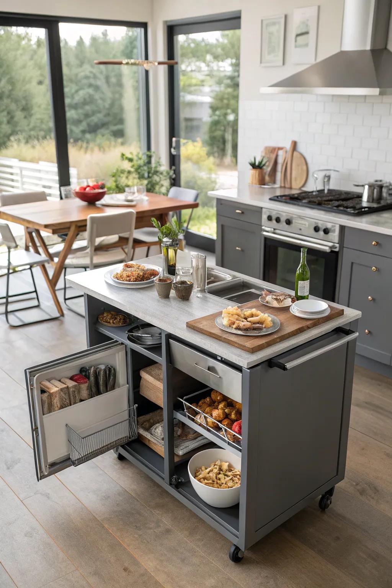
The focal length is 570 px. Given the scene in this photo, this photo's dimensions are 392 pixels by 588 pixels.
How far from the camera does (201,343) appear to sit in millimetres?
2268

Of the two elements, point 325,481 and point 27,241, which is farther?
point 27,241

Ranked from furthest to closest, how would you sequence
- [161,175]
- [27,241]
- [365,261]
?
[161,175], [27,241], [365,261]

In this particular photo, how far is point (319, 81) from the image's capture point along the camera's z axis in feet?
14.2

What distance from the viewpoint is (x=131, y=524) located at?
2664 millimetres

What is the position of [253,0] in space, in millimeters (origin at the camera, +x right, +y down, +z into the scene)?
(551, -2783, 5453)

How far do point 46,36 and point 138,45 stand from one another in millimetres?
1206

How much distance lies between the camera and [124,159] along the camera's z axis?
248 inches

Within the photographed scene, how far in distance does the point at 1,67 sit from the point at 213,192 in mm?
2679

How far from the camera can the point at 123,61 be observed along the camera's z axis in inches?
194

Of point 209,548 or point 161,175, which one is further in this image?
point 161,175

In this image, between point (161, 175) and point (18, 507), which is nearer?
point (18, 507)

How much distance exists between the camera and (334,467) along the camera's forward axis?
2.71 metres

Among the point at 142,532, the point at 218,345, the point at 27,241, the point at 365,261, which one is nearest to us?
the point at 218,345

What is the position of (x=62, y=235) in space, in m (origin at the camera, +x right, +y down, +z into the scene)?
(-1.41, -0.62, 6.04)

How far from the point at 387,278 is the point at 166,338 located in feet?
6.49

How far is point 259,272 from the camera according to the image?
4.93 metres

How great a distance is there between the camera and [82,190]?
545 centimetres

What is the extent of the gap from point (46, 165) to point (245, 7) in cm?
270

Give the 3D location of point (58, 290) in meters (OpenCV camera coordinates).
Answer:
(-1.38, -0.03, 5.78)

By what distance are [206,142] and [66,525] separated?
16.3 feet

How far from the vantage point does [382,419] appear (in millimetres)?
3498

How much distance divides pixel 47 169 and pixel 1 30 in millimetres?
1462
